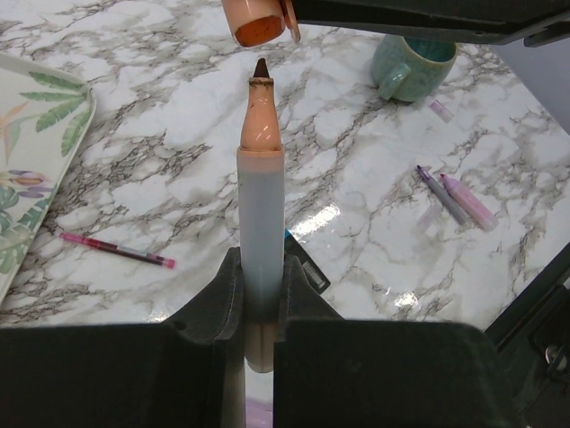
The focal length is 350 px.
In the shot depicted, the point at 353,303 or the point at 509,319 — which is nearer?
the point at 353,303

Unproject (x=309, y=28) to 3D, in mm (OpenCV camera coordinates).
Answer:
(38, -287, 545)

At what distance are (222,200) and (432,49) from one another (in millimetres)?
380

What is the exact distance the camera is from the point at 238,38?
9.9cm

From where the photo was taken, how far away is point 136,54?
453 millimetres

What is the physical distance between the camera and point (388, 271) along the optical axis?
0.429 metres

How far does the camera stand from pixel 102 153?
0.397 meters

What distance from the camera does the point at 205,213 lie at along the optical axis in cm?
40.0

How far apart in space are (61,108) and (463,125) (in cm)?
55.6

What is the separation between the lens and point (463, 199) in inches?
18.99

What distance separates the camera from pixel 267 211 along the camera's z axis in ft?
0.351

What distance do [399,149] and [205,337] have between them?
483 mm

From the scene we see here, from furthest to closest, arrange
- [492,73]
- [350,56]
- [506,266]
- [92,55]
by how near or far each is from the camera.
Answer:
[492,73], [350,56], [506,266], [92,55]

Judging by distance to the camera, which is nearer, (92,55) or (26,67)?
(26,67)

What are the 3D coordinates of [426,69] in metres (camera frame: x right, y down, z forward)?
(0.187, -0.190, 0.462)

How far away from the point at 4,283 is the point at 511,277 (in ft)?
1.919

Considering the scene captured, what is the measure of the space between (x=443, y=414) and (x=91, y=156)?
17.21 inches

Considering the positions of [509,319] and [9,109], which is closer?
[9,109]

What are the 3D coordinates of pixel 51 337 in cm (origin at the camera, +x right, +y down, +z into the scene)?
(-2.2, 1.2, 3.3)

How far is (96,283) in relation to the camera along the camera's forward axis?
34.8 cm

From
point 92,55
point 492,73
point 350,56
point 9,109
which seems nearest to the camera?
point 9,109

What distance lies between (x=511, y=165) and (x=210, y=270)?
483mm

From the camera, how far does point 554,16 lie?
0.084m
